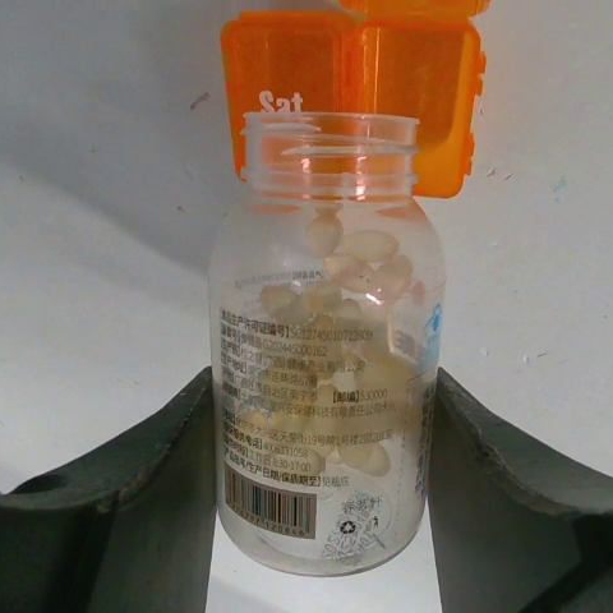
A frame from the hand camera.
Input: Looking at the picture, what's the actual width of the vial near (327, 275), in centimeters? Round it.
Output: 5 cm.
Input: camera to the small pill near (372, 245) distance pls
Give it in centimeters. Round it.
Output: 10 cm.
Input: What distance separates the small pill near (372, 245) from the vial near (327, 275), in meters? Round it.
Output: 0.01 m.
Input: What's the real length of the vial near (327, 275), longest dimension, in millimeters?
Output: 89 mm.
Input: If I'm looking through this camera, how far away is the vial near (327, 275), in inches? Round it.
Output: 4 in.
